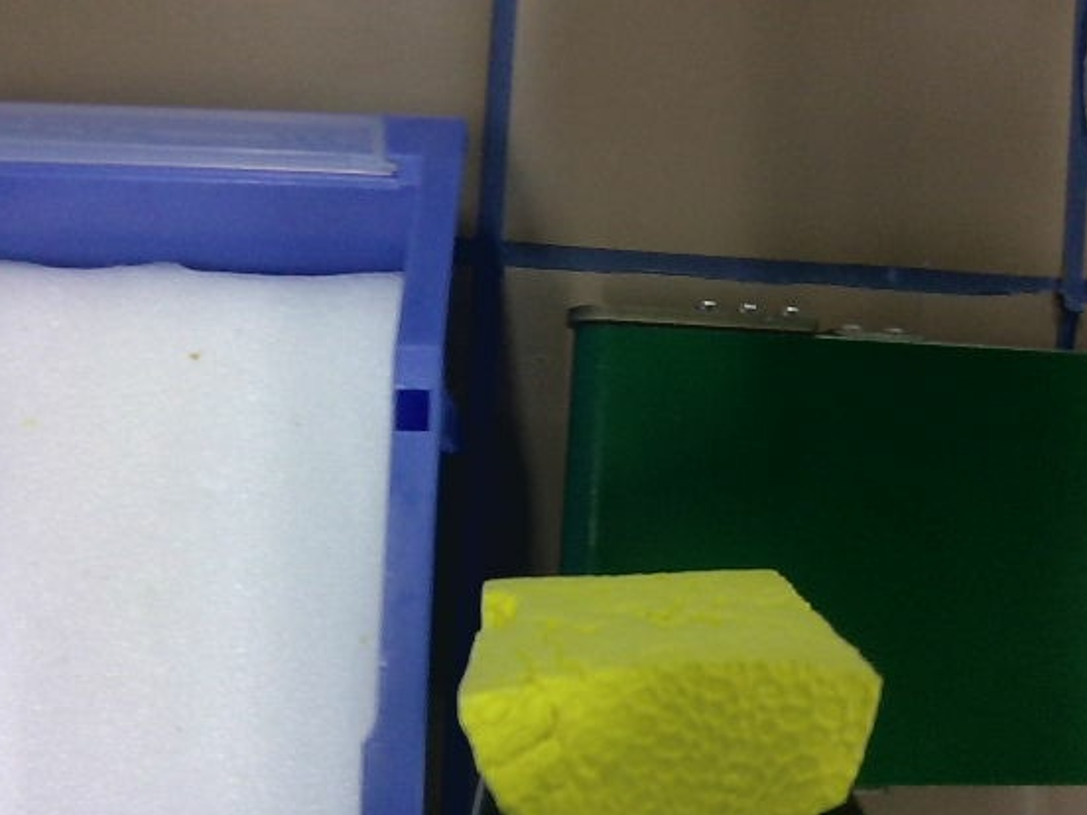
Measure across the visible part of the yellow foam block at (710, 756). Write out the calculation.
Actual size ≈ 5.6 cm
Opposite edges: (475, 756), (861, 756)
Apparent size = 861 - 475 = 386 px
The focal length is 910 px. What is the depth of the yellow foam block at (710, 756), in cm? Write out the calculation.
Distance from the camera = focal length · actual size / apparent size = 910 · 5.6 / 386 = 13.2 cm
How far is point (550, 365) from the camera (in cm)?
36.1
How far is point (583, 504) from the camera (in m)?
0.295
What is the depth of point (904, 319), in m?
0.374
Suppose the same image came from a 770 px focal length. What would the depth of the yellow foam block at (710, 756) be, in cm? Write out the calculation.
Distance from the camera = focal length · actual size / apparent size = 770 · 5.6 / 386 = 11.2 cm
